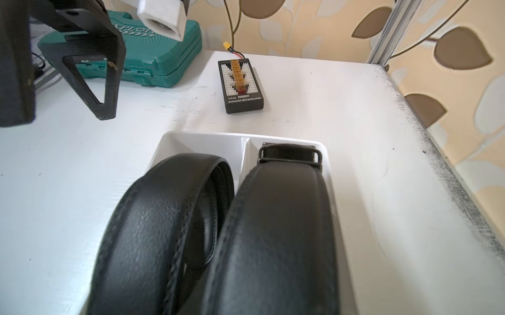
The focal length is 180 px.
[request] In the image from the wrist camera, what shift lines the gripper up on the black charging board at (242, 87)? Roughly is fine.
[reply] left 23 mm, up 48 mm
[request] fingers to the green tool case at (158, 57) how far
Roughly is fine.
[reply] 357 mm
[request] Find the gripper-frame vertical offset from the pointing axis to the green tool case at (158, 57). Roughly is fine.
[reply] up 94 mm
